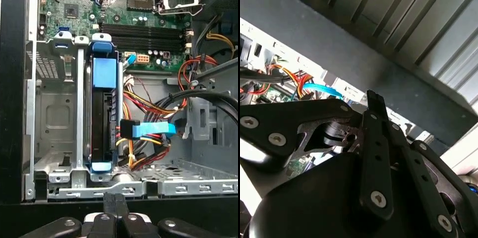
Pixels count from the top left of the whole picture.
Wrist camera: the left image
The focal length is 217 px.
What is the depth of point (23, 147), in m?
0.17
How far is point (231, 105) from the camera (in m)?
0.25
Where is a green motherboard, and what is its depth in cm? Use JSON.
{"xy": [88, 14], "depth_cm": 33.4}
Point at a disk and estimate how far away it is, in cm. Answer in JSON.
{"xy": [102, 129], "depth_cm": 19.2}
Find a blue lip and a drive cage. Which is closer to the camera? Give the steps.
Blue lip: pixel (101, 166), depth ≈ 18.2 cm
Drive cage: pixel (55, 117), depth ≈ 33.5 cm
Comparison: 18.2 < 33.5
Closer: blue lip
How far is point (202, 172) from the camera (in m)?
0.26
